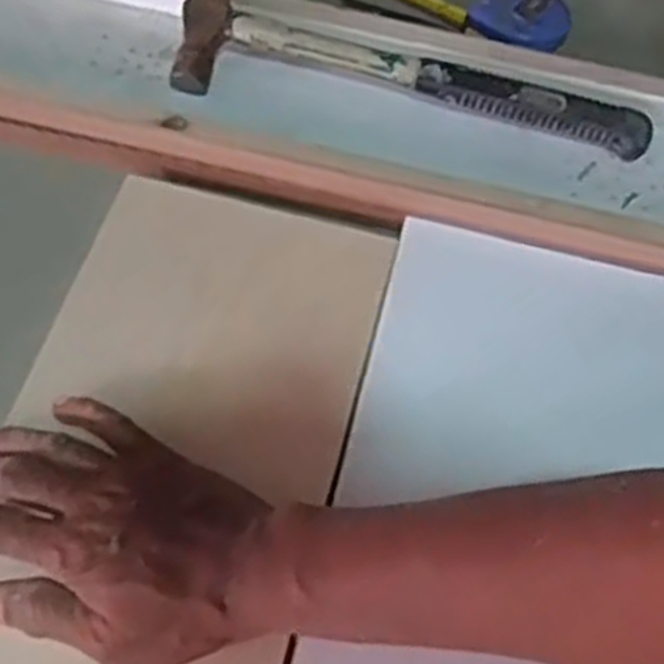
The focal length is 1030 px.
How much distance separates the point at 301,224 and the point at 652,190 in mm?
232

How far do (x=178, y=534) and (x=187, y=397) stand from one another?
0.335 feet

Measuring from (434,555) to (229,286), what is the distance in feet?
0.766

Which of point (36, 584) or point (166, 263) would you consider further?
point (166, 263)

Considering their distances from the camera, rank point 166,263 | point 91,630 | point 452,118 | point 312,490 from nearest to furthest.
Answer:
point 91,630 < point 312,490 < point 166,263 < point 452,118

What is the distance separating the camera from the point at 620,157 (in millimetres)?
669

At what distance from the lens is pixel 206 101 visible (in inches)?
26.69

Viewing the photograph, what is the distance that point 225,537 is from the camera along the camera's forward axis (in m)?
0.472

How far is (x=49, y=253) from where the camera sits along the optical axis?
0.623 metres

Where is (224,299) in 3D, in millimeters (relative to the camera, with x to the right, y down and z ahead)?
(-61, -19, 588)

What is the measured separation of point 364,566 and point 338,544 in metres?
0.016

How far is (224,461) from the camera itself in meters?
0.537

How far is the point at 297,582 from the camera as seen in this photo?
17.27 inches

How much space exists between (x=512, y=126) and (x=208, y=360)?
258mm

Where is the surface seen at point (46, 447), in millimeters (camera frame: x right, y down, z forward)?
(-138, 55, 502)

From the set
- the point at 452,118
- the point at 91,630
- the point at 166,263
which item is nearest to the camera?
the point at 91,630

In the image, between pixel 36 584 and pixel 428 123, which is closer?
pixel 36 584

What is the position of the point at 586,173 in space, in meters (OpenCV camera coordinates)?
(0.165, -0.103, 0.660)

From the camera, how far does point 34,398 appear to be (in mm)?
543

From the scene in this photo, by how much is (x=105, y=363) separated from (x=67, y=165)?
151 mm

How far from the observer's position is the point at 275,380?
0.566m

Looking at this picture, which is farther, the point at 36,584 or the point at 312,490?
the point at 312,490

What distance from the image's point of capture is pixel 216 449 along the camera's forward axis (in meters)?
0.540
